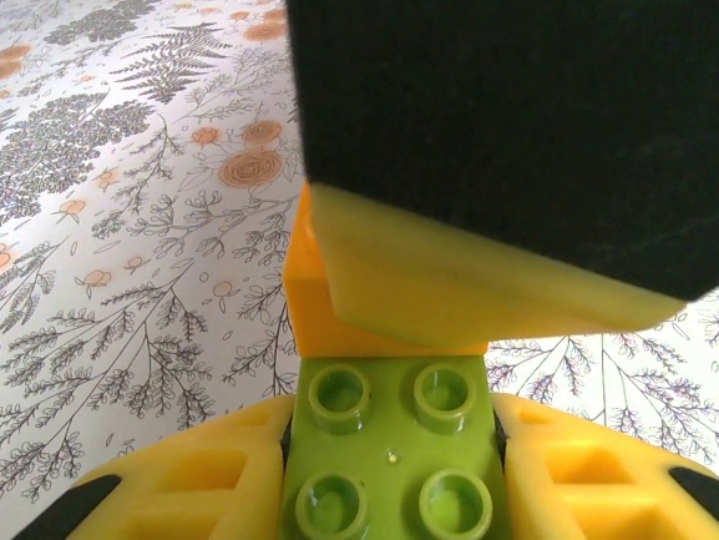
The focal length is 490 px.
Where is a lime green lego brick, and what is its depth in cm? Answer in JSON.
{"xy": [394, 459], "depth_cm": 7.0}
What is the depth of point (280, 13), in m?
0.486
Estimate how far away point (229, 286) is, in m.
0.236
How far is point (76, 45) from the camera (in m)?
0.460
